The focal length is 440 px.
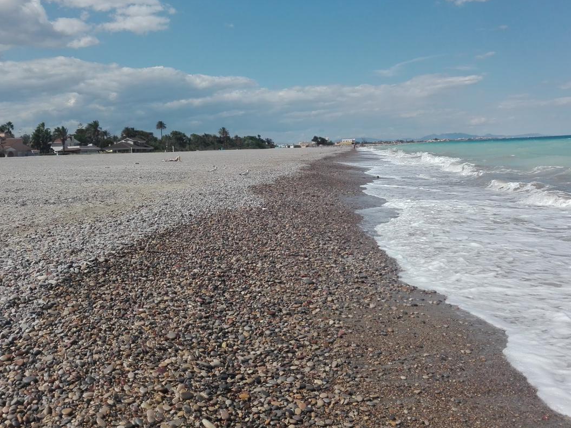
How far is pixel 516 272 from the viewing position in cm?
691

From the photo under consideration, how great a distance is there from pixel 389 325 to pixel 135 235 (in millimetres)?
5338

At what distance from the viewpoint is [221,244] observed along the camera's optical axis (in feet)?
26.4

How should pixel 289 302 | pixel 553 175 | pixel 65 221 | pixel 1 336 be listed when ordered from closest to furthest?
1. pixel 1 336
2. pixel 289 302
3. pixel 65 221
4. pixel 553 175

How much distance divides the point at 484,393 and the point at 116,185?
54.2ft

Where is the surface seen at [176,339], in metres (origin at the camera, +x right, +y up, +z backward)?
(-1.09, -1.25, -4.40)

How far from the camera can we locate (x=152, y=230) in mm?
8880

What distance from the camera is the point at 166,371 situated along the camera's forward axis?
149 inches

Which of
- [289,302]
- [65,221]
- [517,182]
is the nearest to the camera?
[289,302]

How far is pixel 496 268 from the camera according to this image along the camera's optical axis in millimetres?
7166

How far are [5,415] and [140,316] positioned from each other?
5.77 feet

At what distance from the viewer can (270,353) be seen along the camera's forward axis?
4204mm

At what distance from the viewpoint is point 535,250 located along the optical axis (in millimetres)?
8148

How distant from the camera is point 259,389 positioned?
360 centimetres

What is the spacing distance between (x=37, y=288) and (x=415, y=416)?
4.59 metres

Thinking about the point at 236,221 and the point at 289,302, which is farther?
the point at 236,221

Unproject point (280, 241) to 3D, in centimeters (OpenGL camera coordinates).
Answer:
(-11, -52, -854)

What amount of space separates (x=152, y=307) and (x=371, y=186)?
16.1 meters

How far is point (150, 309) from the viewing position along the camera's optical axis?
5061mm

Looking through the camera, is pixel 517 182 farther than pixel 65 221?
Yes

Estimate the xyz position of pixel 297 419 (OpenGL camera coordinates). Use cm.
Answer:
(9, -151, -325)

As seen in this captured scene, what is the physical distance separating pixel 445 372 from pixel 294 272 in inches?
118
